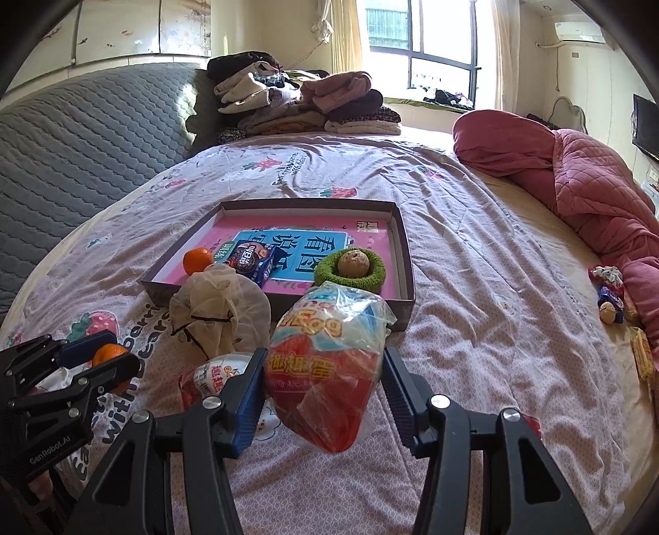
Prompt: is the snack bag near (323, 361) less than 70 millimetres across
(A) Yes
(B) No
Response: (A) Yes

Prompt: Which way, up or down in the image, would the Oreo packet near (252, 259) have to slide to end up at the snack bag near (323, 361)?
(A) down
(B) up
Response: (A) down

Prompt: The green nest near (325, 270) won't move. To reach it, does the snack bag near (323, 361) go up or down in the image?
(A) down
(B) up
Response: (B) up

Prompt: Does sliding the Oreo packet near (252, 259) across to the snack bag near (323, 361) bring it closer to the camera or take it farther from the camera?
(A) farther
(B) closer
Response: (B) closer

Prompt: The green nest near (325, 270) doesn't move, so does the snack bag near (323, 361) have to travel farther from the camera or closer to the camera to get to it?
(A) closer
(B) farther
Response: (B) farther

